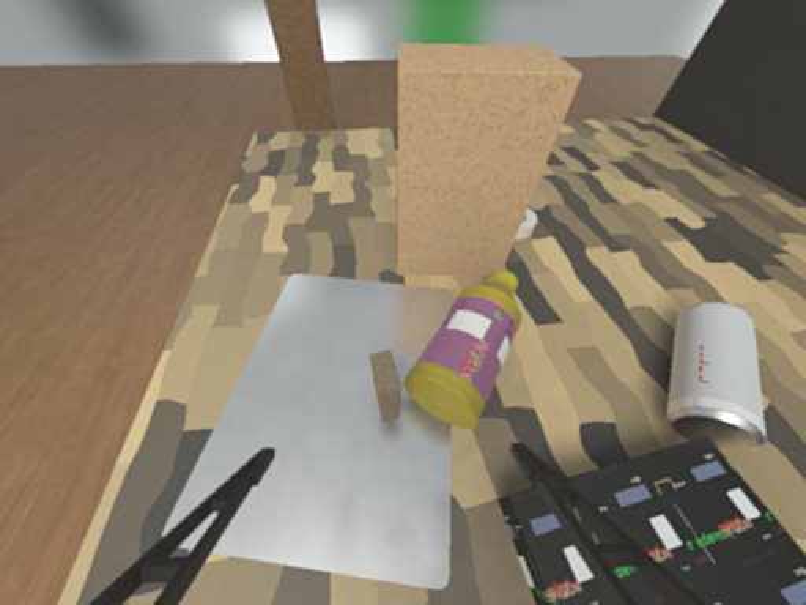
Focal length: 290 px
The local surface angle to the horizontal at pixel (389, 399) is 90 deg.
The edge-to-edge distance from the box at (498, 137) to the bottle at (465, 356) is 0.032 m.
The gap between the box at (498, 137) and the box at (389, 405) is 0.142 m.
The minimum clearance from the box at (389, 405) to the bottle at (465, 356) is 0.007 m.
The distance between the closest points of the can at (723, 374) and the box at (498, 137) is 0.182 m.
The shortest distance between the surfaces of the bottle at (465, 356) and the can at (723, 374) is 0.136 m.
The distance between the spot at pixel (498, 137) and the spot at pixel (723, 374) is 0.265 m.
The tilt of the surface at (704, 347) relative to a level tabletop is 47 deg.
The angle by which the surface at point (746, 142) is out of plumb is 0 deg.
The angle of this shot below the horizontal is 52 deg.
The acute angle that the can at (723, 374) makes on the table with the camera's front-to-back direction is 33 deg.
